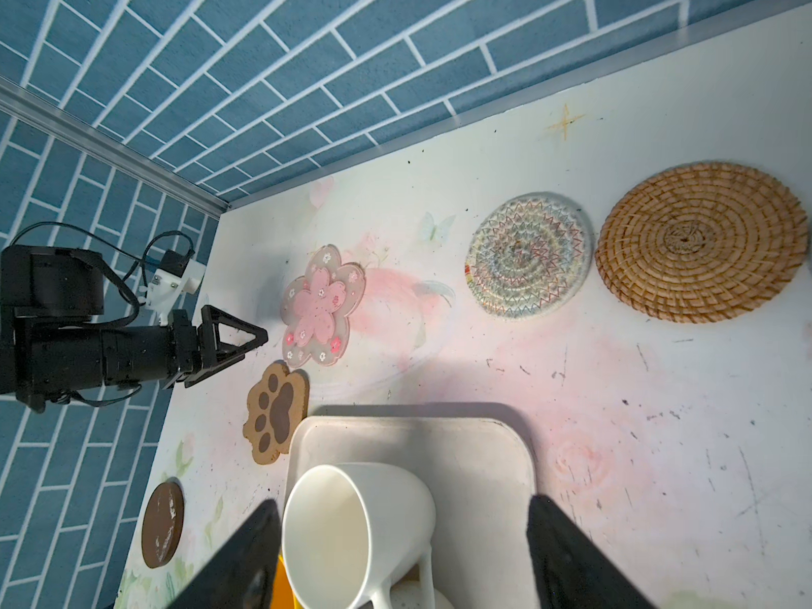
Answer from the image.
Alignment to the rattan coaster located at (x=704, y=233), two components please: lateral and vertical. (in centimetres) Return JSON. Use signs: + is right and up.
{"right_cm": 20.7, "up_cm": 3.2}

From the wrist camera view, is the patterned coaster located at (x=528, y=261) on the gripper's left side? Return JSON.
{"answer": false}

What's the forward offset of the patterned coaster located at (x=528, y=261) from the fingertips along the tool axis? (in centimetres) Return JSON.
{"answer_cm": 22.4}

